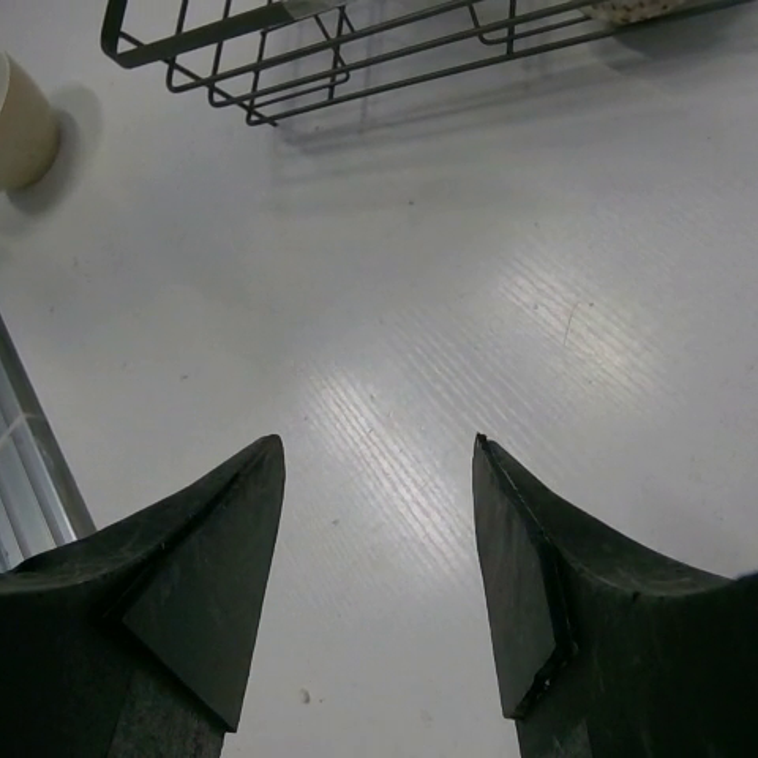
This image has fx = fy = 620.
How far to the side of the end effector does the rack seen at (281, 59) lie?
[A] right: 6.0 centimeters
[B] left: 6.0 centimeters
[B]
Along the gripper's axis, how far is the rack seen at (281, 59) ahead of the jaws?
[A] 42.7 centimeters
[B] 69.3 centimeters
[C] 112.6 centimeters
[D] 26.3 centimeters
[D]
